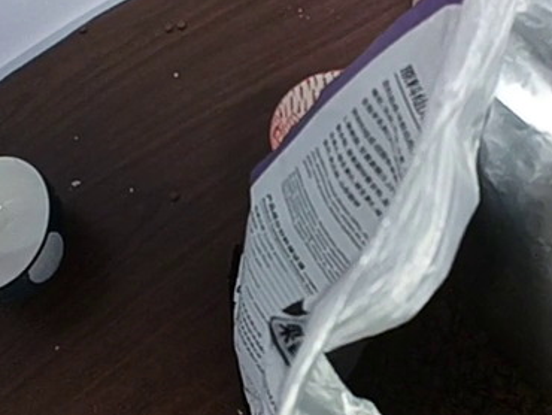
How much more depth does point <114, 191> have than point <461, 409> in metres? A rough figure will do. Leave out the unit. 0.10
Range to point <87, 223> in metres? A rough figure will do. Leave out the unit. 0.41
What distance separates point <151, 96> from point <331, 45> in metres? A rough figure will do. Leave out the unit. 0.18
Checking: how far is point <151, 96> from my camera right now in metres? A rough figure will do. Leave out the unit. 0.46
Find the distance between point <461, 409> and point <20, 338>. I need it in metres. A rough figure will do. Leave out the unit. 0.34
